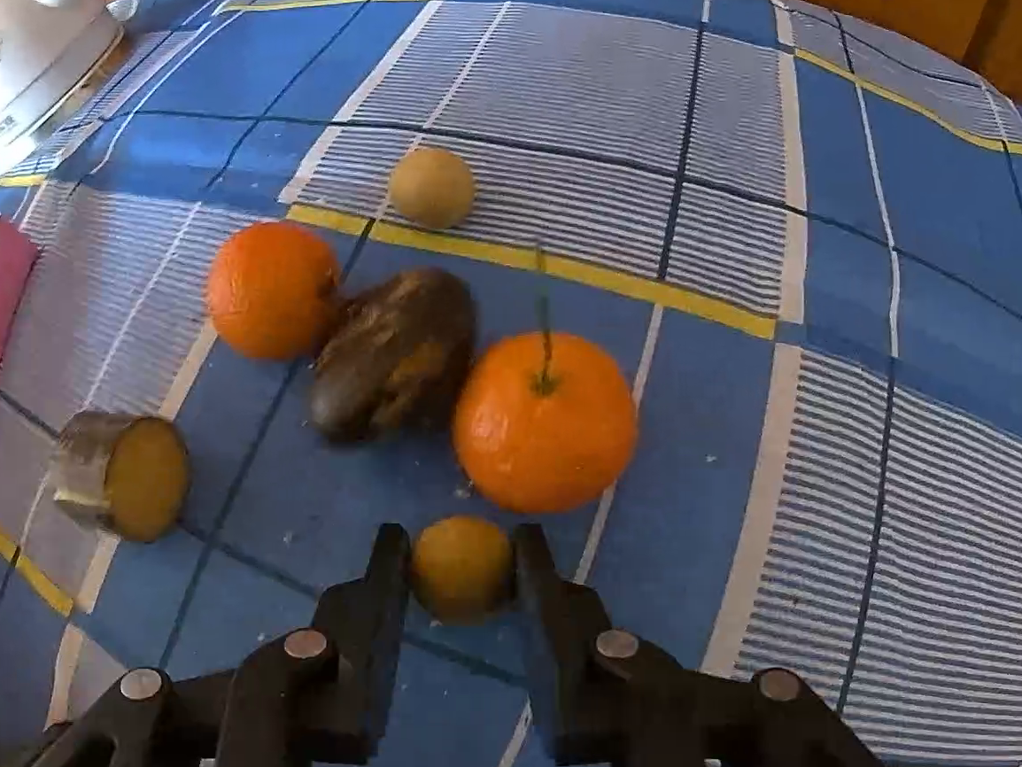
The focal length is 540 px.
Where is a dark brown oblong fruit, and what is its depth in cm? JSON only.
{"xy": [395, 353], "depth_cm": 11.5}
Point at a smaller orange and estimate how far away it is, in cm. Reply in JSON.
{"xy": [273, 290], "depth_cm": 13.1}
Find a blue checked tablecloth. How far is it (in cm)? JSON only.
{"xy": [869, 396], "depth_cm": 12.3}
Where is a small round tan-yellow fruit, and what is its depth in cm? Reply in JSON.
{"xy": [461, 568], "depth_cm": 10.8}
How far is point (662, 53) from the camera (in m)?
0.19
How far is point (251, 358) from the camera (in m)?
0.14
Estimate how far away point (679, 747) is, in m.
0.06
